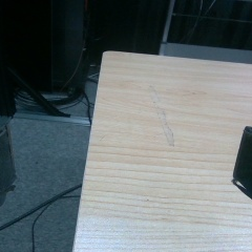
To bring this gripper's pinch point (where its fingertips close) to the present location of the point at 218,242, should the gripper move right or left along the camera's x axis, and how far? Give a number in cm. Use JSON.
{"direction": "right", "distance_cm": 6.1}

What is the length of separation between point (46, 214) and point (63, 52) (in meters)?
1.056

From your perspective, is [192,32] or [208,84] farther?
[192,32]

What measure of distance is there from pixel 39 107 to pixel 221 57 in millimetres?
1209

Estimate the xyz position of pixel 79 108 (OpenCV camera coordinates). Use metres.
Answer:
(-0.319, -0.117, 1.524)

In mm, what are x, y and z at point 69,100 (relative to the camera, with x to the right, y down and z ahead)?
(-402, -183, 1593)

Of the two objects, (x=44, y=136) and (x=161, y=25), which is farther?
(x=161, y=25)

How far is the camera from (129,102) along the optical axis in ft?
0.995

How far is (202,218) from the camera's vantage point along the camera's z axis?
165mm

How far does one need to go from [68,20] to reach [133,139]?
139.5 centimetres

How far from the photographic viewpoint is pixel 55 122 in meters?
1.397

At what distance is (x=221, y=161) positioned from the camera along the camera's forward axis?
224 mm

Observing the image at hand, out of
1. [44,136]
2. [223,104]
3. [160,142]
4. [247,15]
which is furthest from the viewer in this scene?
[247,15]

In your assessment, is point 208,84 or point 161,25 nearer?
point 208,84

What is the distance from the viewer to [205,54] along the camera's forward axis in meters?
1.506

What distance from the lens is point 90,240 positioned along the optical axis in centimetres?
13.9

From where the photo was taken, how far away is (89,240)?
139mm

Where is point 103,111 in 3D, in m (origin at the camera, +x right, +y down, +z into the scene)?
(-0.028, -0.017, 0.276)

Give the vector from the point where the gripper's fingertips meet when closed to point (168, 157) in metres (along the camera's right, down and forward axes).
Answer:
(0.041, 0.021, 0.104)

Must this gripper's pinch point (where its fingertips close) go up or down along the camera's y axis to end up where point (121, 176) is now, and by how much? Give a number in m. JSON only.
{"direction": "down", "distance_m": 0.034}

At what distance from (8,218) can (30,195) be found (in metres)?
0.122

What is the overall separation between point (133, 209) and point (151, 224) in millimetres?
16

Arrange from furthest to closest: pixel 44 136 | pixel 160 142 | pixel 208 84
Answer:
pixel 44 136
pixel 208 84
pixel 160 142

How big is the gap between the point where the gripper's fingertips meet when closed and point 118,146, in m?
0.108

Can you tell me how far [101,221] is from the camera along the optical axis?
0.151 m

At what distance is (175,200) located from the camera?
0.578 feet

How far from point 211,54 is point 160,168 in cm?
147.5
